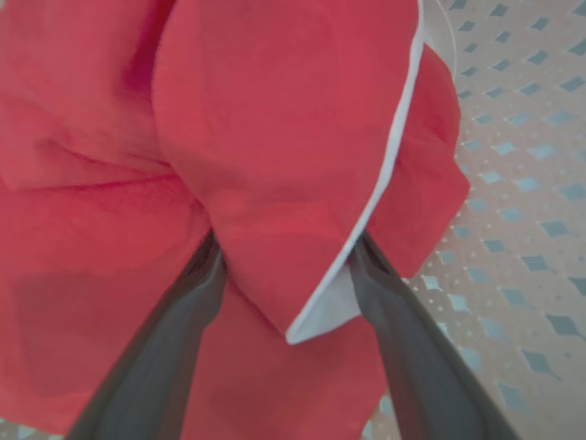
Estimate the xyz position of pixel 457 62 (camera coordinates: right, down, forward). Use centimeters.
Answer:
(7.7, -7.4, 13.3)

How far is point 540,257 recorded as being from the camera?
84mm

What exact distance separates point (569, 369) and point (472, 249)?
45mm

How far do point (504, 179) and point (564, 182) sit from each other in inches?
0.78

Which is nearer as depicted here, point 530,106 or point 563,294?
point 563,294

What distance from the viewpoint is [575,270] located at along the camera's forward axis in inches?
2.93

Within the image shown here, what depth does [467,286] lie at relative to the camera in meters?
0.10

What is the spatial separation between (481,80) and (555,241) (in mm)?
75

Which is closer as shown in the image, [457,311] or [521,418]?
[521,418]

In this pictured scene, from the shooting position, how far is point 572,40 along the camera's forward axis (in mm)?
86

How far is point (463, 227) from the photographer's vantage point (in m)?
0.11

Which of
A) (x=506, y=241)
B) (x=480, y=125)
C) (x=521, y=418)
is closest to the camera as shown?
(x=521, y=418)

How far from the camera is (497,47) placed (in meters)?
0.11

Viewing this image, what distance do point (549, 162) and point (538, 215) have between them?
17 mm

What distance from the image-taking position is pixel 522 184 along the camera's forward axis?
95 mm

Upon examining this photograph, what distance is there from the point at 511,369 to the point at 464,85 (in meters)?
0.11

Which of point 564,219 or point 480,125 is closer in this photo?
point 564,219

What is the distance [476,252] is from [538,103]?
0.181ft

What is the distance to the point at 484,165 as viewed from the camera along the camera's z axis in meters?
0.11

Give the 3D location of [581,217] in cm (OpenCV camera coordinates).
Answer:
(7.9, -0.1, 7.7)

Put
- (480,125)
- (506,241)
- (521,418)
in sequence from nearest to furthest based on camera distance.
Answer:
1. (521,418)
2. (506,241)
3. (480,125)

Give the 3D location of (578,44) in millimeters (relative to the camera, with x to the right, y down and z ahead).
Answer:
(89, -55, 84)

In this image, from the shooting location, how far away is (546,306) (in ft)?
0.26
